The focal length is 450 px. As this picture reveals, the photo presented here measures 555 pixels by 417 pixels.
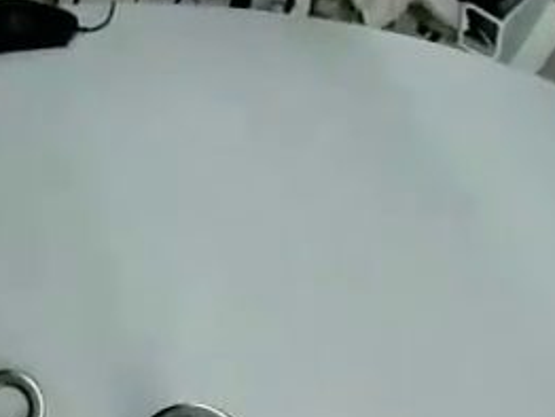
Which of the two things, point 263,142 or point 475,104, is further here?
point 475,104

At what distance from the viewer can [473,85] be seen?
22.65 inches

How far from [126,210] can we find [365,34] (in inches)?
16.73

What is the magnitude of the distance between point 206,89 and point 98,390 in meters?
0.250

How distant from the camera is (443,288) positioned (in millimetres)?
299

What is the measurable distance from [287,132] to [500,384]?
24.3 centimetres

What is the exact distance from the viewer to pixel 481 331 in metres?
0.288

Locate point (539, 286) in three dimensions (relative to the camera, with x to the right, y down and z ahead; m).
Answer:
(0.237, 0.060, 0.347)

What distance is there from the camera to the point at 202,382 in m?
0.201

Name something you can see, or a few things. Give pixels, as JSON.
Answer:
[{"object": "spare ring", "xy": [7, 407]}]

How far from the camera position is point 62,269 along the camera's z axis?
0.696 feet

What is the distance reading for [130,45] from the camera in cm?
36.7

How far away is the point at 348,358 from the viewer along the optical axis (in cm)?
23.8

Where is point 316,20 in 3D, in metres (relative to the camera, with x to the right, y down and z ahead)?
(0.058, -0.234, 0.527)

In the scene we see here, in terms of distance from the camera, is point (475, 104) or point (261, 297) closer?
point (261, 297)

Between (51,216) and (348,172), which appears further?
(348,172)

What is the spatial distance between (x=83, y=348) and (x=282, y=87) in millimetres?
281

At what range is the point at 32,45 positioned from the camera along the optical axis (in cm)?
32.3
